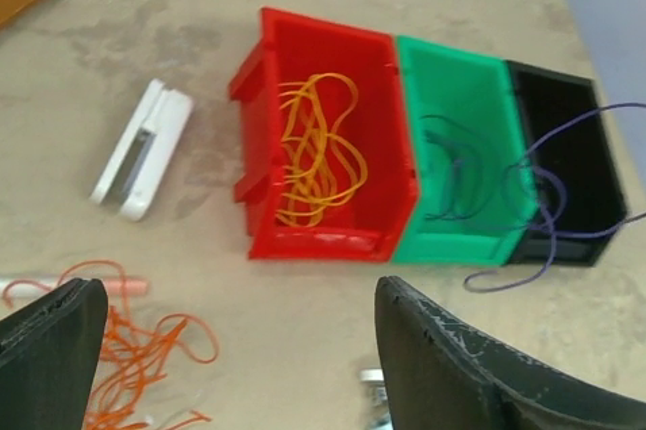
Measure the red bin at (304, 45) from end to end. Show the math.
Actual span ≈ 18.2 cm
Endpoints: (316, 19), (329, 258)
Span in pixels = √((329 - 316)² + (258 - 19)²) = 239 px
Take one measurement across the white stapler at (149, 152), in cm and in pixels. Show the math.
Actual span ≈ 3.6 cm
Endpoints: (121, 138), (168, 162)
Span in pixels = √((168 - 121)² + (162 - 138)²) = 53 px
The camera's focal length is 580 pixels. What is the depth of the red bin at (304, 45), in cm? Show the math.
Distance = focal length · actual span / span in pixels = 580 · 18.2 / 239 = 44.2 cm
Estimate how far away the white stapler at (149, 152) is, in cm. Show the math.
Distance = focal length · actual span / span in pixels = 580 · 3.6 / 53 = 39.4 cm
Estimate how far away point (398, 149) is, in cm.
44.8
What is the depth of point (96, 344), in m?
0.14
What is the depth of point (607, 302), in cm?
60.0
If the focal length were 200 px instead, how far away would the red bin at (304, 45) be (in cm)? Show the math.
Distance = focal length · actual span / span in pixels = 200 · 18.2 / 239 = 15.2 cm
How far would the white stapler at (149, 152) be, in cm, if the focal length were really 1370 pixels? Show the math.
Distance = focal length · actual span / span in pixels = 1370 · 3.6 / 53 = 93.1 cm
